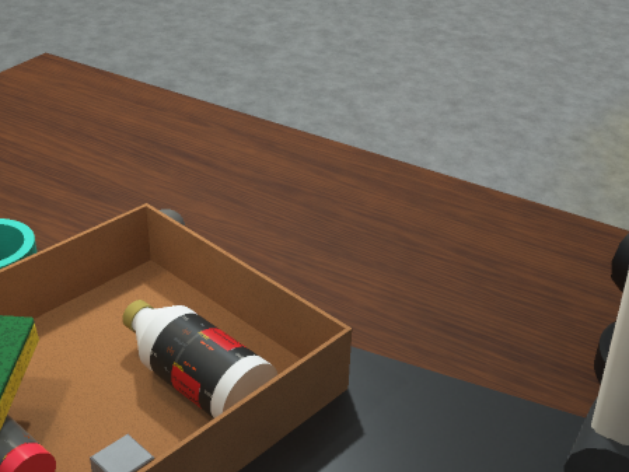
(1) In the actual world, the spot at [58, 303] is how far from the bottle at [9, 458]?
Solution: approx 9.8 inches
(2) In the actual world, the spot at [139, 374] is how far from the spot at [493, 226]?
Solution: approx 18.9 inches
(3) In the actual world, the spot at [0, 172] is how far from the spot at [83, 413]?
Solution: approx 18.6 inches
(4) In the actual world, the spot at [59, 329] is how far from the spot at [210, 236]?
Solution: approx 8.9 inches
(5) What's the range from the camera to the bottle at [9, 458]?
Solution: I'd say 28.7 inches.
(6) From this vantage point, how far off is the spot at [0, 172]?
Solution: About 46.6 inches.
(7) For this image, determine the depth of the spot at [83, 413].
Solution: Looks like 32.6 inches.
